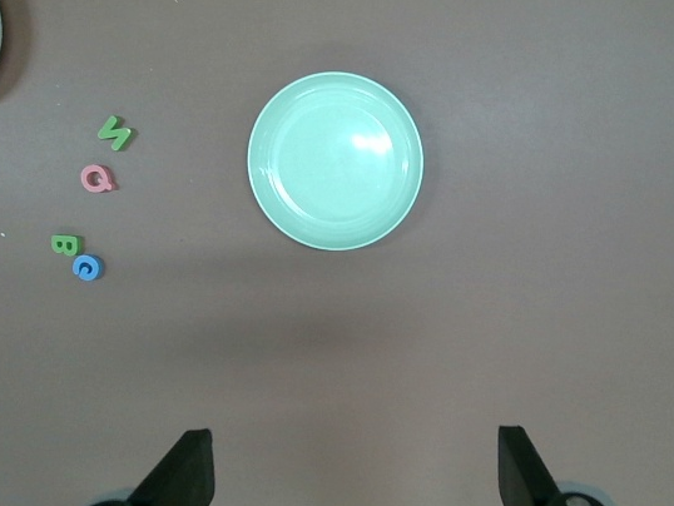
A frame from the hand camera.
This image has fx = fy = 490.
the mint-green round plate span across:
197 mm
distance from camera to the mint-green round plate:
565 mm
